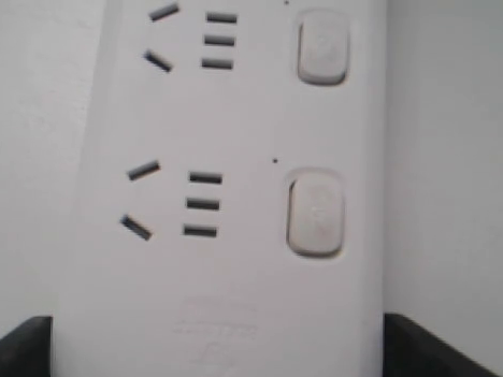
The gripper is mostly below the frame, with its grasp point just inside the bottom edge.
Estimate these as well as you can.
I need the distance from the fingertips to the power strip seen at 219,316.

about 1.8 cm

